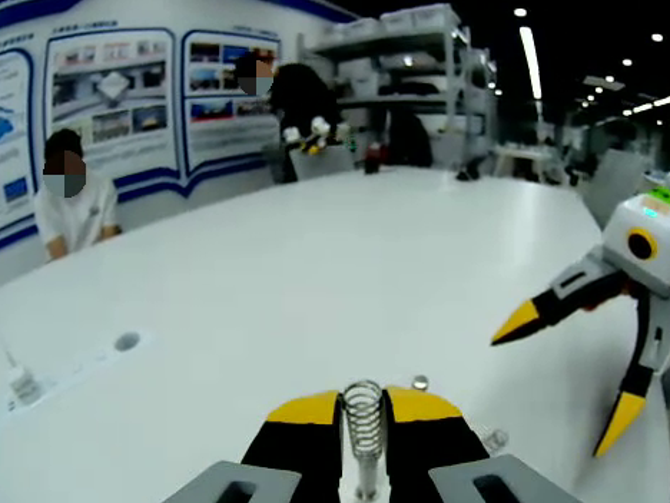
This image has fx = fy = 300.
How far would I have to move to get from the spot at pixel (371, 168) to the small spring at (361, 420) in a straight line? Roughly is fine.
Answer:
Approximately 1490 mm.
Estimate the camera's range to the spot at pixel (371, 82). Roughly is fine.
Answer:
Approximately 2297 mm.
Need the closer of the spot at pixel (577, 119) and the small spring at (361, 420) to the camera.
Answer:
The small spring at (361, 420).
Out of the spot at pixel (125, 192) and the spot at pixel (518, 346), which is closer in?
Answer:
The spot at pixel (518, 346).
